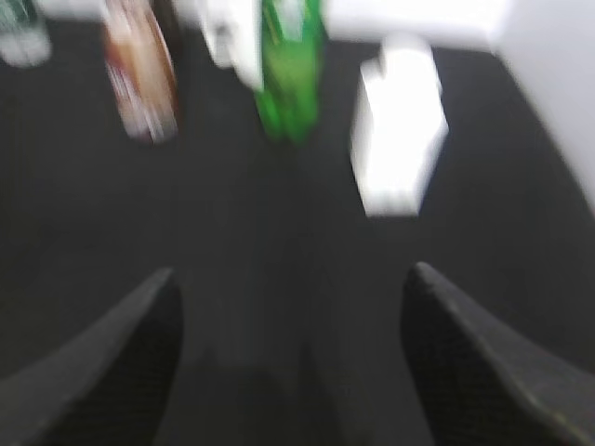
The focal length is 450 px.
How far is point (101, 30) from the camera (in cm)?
52.0
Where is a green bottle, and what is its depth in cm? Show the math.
Position in the image: (292, 23)
Endpoints: (262, 68), (319, 71)
Apparent size = √((319 - 262)² + (71 - 68)²) = 57 px
Actual size ≈ 4.8 cm
Distance from the camera = focal length · actual size / apparent size = 450 · 4.8 / 57 = 37.9 cm
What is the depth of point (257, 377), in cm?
28.3
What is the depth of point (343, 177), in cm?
39.4
